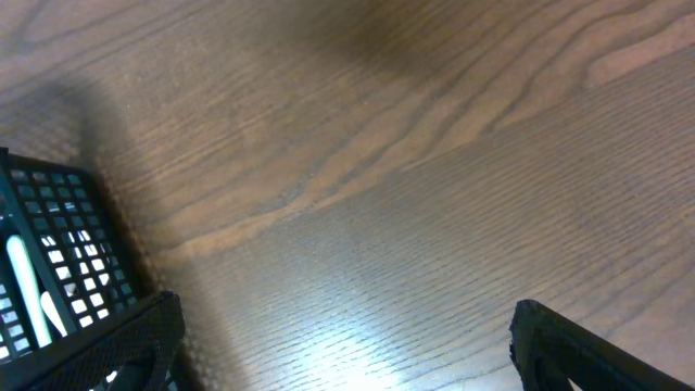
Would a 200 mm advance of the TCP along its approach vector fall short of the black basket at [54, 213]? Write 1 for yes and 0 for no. 0
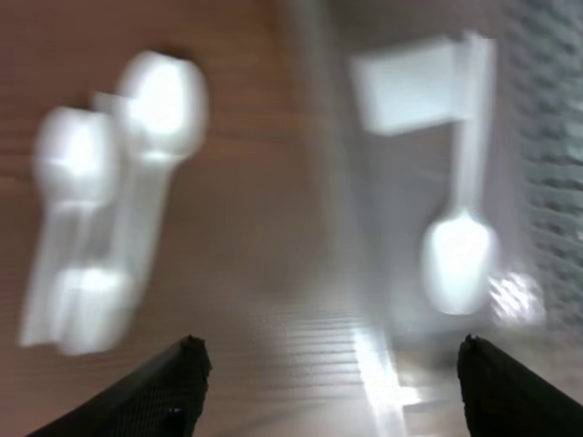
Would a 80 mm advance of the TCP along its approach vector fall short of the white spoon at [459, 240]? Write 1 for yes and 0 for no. 1
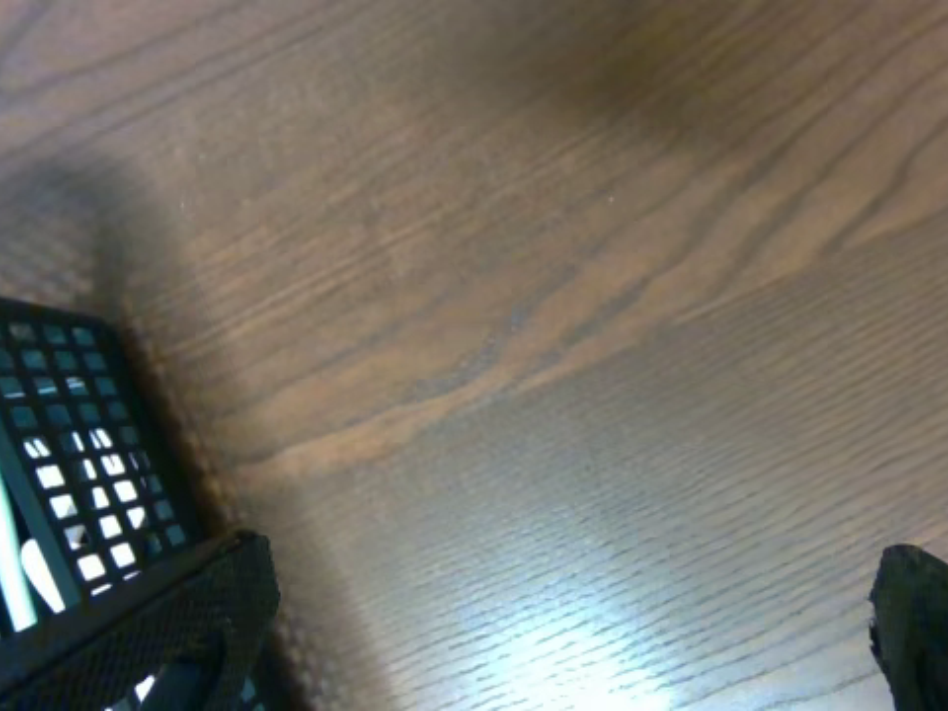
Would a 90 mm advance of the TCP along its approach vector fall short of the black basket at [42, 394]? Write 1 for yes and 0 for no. 1
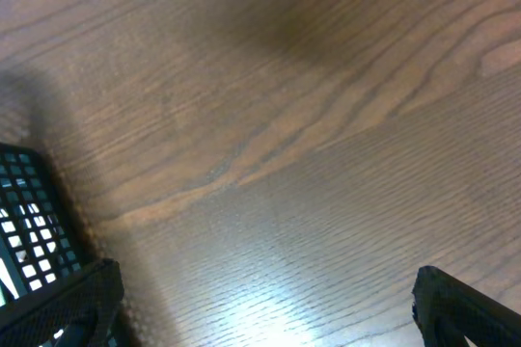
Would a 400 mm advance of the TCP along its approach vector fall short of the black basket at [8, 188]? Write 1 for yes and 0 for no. 0
